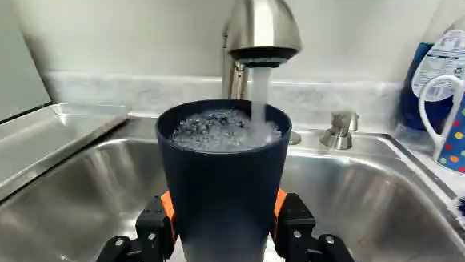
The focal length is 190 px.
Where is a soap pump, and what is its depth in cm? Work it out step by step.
Location: (338, 131)
Edge pixels: (334, 148), (343, 111)
Apparent span = sqrt((343 - 334)**2 + (148 - 111)**2) = 38 px
Physical span ~ 6.6 cm
Distance from the camera = focal length * physical span / apparent span = 190 * 6.6 / 38 = 33.0 cm
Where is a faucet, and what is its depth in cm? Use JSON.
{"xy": [263, 26], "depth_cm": 12.1}
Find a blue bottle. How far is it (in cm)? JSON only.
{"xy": [439, 73], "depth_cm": 30.5}
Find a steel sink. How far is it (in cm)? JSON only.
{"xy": [359, 201], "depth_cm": 33.1}
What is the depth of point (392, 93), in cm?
37.3
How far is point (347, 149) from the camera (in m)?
0.343
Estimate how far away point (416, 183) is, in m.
0.265
